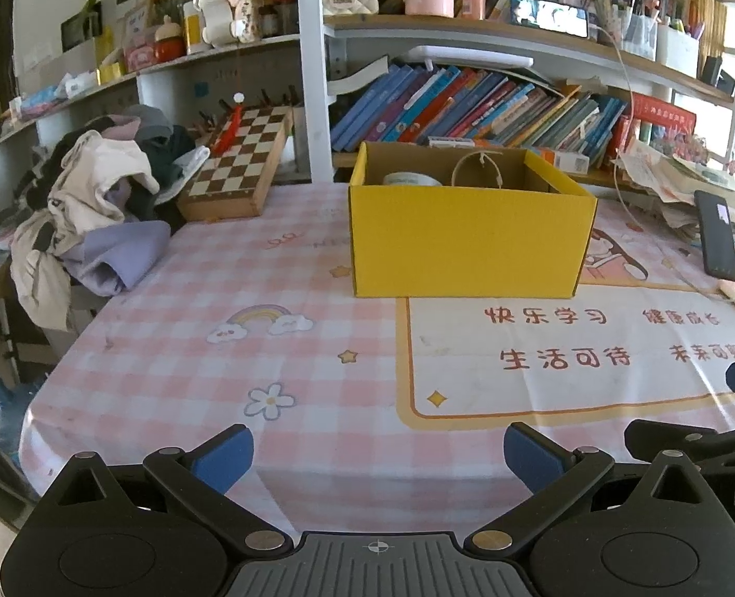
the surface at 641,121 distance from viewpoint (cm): 68.2
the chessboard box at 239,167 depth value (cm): 60.1
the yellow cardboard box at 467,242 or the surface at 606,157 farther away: surface at 606,157
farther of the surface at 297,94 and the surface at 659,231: surface at 297,94
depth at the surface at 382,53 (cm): 79.7
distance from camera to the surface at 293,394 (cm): 28.8
